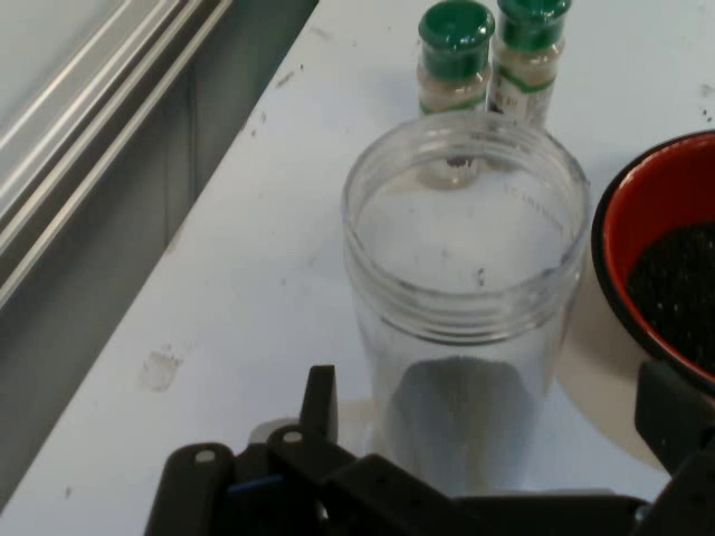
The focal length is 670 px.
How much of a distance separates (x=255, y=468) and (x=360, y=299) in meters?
0.060

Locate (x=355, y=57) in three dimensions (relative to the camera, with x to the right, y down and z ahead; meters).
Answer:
(-0.001, -0.153, 0.490)

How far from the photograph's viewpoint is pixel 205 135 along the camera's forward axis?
0.792 m

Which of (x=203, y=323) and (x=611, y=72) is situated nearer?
(x=203, y=323)

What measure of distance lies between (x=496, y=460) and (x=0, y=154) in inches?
16.48

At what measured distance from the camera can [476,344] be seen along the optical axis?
16.5 centimetres

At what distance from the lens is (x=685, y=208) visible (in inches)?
13.66

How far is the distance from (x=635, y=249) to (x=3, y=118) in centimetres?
45.7

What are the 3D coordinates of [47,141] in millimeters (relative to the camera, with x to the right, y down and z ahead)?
(-223, -92, 490)

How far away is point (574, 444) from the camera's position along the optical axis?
31.2 cm

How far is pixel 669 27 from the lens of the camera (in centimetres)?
47.2

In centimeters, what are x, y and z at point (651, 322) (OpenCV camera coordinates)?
(13.6, 2.5, 31.6)

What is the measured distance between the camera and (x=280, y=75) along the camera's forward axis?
1.595ft

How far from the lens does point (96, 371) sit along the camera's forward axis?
360mm

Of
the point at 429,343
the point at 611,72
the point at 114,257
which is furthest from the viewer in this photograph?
the point at 114,257

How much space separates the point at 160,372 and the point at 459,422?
203 mm

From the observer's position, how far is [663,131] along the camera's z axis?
418 mm

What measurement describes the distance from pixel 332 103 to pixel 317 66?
4.2 cm

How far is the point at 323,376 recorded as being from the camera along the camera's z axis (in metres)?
0.174

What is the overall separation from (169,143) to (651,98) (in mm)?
487

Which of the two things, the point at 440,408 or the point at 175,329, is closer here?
the point at 440,408

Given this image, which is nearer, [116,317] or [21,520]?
[21,520]

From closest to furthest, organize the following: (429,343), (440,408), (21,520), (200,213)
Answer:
(429,343)
(440,408)
(21,520)
(200,213)
